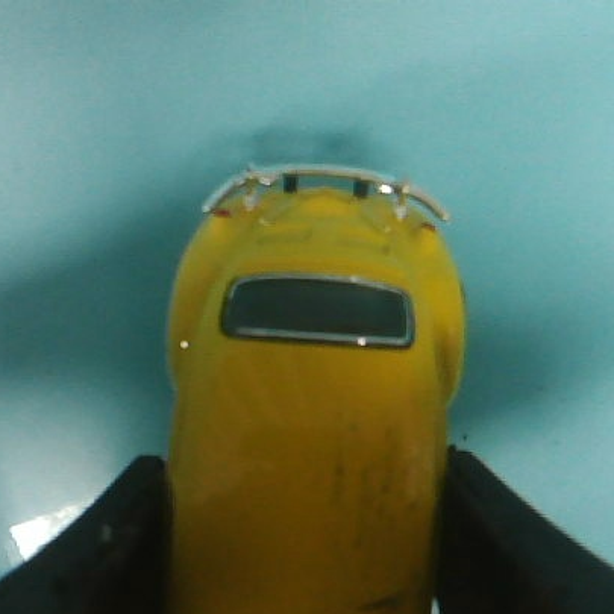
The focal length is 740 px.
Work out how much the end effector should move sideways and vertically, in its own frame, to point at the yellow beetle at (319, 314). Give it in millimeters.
right by 3 millimeters / up by 36 millimeters
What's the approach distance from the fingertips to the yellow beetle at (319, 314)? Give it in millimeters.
5 millimeters
